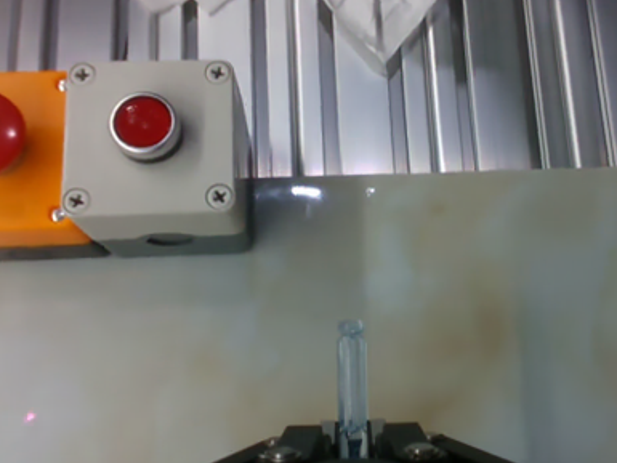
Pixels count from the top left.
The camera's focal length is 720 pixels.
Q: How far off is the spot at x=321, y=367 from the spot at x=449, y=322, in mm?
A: Around 73 mm.
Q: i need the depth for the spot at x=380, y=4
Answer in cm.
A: Maybe 43.2 cm.
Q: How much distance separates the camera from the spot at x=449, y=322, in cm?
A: It's roughly 38.6 cm from the lens.
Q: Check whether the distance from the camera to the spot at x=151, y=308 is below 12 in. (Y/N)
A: N
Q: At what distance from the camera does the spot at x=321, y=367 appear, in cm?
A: About 38.2 cm.
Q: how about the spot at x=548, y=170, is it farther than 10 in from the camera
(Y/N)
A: Y
